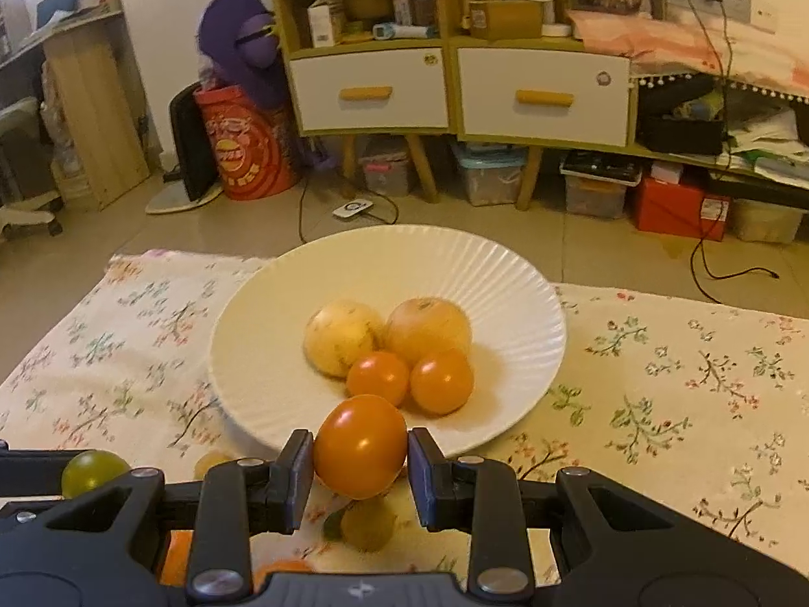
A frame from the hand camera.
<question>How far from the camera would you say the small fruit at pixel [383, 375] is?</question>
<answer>Estimated at 257 millimeters.</answer>
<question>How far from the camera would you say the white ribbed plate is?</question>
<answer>Estimated at 277 millimeters.</answer>
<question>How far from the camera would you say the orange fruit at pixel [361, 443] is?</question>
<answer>Estimated at 136 millimeters.</answer>
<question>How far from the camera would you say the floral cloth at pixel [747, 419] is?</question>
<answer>Estimated at 219 millimeters.</answer>
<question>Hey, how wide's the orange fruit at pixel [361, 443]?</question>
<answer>Around 27 millimeters, I'd say.</answer>
